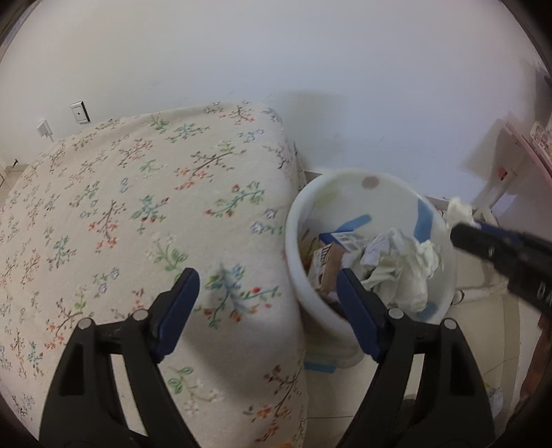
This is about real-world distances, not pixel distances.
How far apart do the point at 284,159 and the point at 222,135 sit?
0.262 ft

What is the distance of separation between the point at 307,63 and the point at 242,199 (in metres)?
0.34

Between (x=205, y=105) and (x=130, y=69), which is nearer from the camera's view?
(x=205, y=105)

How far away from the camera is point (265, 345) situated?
113mm

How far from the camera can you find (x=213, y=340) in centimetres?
11.2

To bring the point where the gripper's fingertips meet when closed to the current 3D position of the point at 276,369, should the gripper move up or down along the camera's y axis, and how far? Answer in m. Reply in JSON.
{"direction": "down", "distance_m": 0.059}

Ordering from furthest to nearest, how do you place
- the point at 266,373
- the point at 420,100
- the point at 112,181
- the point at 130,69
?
the point at 130,69 → the point at 420,100 → the point at 112,181 → the point at 266,373

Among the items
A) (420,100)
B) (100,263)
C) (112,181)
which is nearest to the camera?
(100,263)

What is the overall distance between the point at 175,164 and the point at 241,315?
16.6 centimetres

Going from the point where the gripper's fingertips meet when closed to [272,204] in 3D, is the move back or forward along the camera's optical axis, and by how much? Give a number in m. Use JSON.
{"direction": "forward", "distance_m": 0.044}

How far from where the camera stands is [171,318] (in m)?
0.07

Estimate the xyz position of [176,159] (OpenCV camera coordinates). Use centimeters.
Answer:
(-10.0, -6.4, 21.2)

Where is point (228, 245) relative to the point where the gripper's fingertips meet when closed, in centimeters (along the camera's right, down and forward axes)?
(-2.8, -1.4, 2.1)

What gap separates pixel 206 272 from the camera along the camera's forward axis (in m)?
0.14

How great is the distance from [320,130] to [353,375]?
0.50 m

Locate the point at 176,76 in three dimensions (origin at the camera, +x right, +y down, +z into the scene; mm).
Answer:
(-212, -327, 380)

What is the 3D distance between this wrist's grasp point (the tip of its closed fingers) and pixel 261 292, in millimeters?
14

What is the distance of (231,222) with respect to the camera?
0.16 metres

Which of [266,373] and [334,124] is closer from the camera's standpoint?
[266,373]

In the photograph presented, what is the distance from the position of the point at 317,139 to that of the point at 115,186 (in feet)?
1.41

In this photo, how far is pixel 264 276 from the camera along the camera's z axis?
0.453ft

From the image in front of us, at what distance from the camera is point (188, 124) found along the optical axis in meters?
0.26

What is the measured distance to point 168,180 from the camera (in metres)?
0.19

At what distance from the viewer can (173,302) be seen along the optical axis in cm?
7.8

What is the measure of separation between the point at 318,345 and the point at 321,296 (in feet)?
0.56

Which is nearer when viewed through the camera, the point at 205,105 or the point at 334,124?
the point at 205,105

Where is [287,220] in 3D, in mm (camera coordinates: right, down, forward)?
(17, 3, 176)
